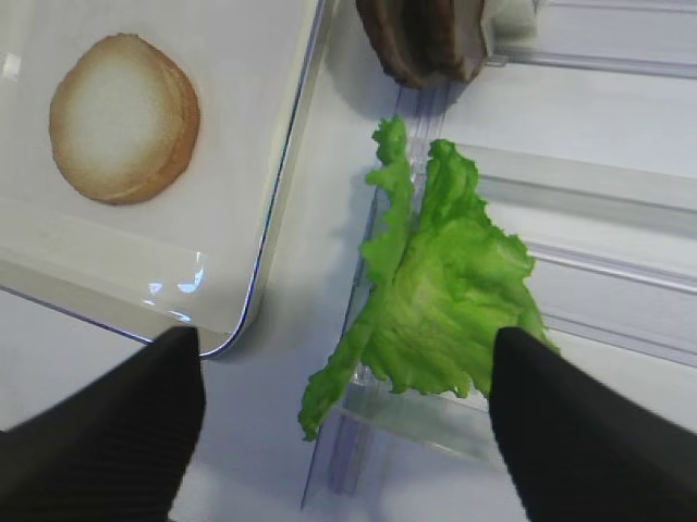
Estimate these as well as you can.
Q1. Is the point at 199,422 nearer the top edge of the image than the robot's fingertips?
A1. nope

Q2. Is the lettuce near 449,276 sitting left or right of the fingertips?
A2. right

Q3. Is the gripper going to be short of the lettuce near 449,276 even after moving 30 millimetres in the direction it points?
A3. yep

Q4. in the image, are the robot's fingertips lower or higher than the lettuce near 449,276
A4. lower

